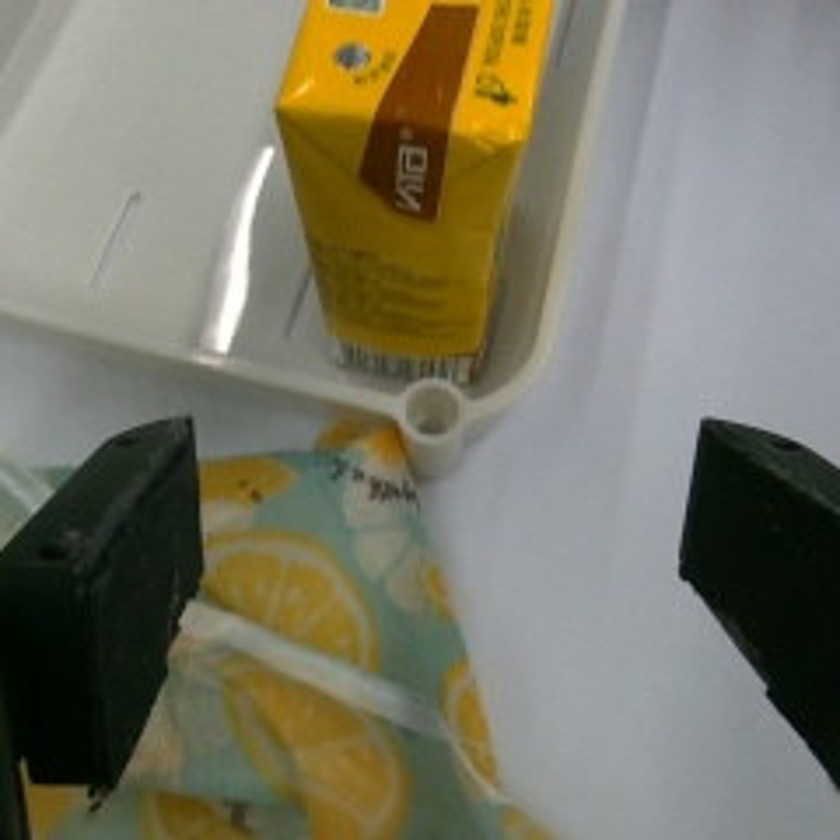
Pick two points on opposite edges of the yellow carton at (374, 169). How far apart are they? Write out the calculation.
Actual size ~ 3.8 cm
Opposite edges: (289, 153), (509, 195)
Size in pixels = sqrt((509 - 289)**2 + (195 - 153)**2) = 224 px
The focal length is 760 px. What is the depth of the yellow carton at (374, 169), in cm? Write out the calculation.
Depth = focal length * actual size / size in pixels = 760 * 3.8 / 224 = 12.9 cm
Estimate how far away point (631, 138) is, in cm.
24.3
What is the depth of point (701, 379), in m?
0.216
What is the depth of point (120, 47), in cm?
26.5
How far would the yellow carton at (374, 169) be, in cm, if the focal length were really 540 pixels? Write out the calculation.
Depth = focal length * actual size / size in pixels = 540 * 3.8 / 224 = 9.2 cm
